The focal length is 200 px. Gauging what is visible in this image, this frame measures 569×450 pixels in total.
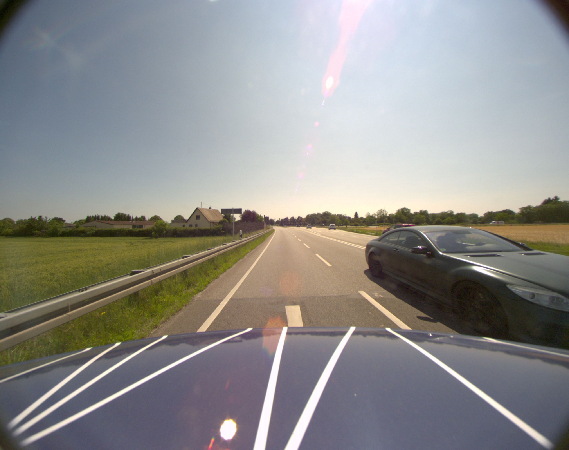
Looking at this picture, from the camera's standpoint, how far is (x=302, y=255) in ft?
35.9

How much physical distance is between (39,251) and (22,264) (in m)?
10.2

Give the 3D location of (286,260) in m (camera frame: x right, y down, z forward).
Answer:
(0.05, 1.59, 9.56)

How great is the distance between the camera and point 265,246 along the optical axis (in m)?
16.2

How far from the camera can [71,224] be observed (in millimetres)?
69650

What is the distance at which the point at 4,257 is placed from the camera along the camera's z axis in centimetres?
1736

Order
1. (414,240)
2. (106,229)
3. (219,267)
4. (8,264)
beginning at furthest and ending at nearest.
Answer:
(106,229)
(8,264)
(219,267)
(414,240)

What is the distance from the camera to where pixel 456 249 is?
4724 mm

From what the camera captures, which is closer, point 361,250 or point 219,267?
point 361,250

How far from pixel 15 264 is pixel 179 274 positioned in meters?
18.3

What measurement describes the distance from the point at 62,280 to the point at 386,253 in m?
12.2

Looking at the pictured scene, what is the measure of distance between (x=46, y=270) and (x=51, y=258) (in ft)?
29.4

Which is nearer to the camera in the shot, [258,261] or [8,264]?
[258,261]

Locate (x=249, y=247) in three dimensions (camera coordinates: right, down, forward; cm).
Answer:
(-255, 143, 1401)

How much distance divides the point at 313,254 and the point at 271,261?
3039mm

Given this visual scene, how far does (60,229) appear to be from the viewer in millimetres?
52977

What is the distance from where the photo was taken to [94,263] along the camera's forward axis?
12.2m

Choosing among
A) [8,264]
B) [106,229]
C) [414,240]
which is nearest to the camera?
[414,240]

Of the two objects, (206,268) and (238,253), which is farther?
(238,253)

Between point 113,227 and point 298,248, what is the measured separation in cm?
6955

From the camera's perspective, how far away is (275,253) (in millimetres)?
12032

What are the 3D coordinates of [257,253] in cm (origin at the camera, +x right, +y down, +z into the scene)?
(-171, 160, 1221)

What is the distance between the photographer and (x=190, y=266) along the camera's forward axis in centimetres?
552
